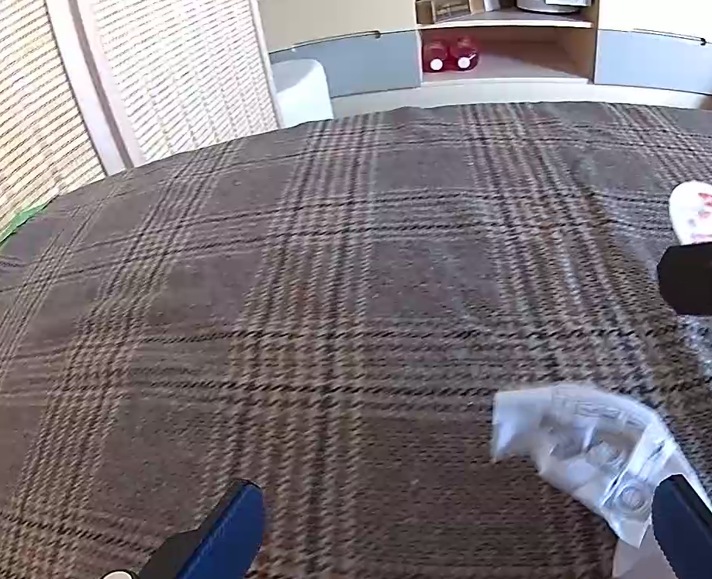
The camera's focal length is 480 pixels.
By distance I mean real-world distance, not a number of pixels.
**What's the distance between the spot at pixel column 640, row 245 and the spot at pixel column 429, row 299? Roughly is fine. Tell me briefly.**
approx 11 centimeters

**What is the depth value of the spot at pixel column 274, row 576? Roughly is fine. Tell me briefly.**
Maybe 13 centimeters.

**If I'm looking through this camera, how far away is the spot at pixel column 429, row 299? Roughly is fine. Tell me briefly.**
It's roughly 21 centimeters from the lens.

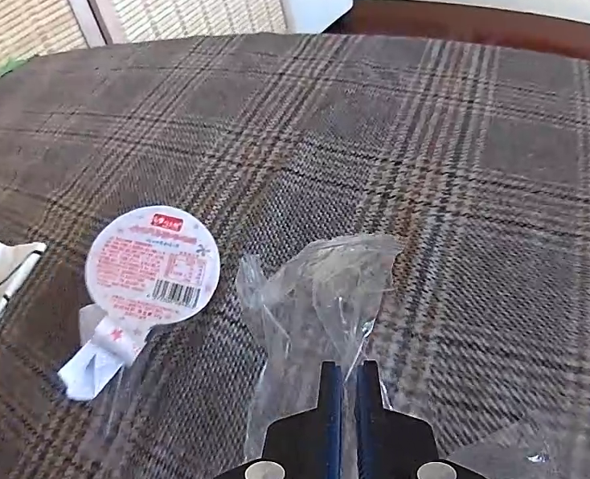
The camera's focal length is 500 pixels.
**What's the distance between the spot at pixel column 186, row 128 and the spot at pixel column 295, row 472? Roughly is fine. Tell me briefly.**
approx 32 centimeters

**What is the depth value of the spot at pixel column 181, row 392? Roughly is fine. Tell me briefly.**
Maybe 22 centimeters.

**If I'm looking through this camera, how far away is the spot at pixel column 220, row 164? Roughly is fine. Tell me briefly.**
It's roughly 33 centimeters from the lens.

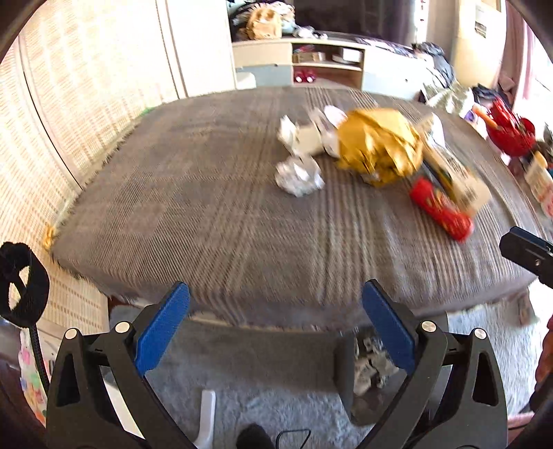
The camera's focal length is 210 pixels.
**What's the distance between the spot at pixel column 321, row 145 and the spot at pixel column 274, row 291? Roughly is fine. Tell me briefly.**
approx 20 centimeters

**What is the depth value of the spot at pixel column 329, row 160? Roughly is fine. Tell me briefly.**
Maybe 28 centimeters.

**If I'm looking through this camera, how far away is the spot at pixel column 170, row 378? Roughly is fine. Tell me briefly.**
It's roughly 41 centimeters from the lens.

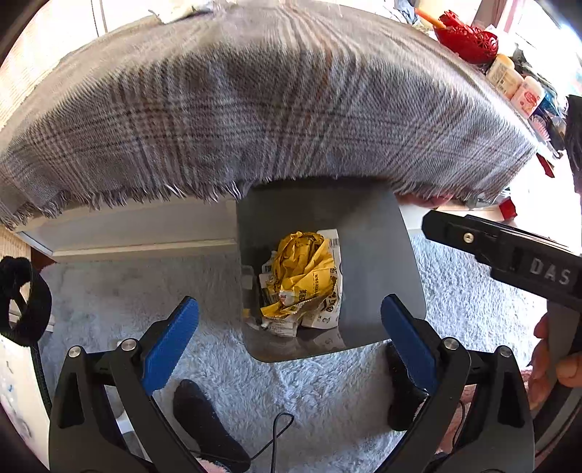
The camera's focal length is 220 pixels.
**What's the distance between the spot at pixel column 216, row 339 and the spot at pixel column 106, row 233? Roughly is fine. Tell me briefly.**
approx 30 centimeters

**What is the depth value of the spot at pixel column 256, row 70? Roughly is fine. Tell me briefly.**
Maybe 11 centimeters.

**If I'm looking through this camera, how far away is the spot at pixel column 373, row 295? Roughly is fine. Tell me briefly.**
It's roughly 21 centimeters from the lens.

